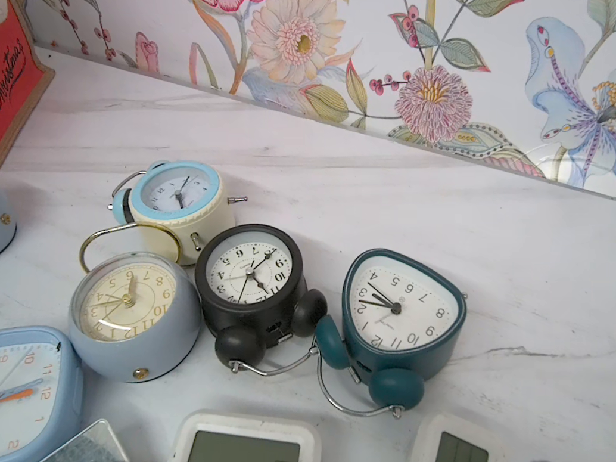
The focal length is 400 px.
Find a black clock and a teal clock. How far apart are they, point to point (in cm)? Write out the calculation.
Black clock: pixel (259, 304), depth: about 28.3 cm
Teal clock: pixel (402, 307), depth: about 27.5 cm
Offset in the image plane: about 10.0 cm
Depth offset = 28.3 - 27.5 = 0.8 cm
Distance = sqrt(offset in the image plane^2 + depth offset^2) = sqrt(10.0^2 + 0.8^2) = 10.0 cm
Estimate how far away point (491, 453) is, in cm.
23.7
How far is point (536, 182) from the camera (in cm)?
43.7
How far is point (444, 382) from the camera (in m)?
0.296
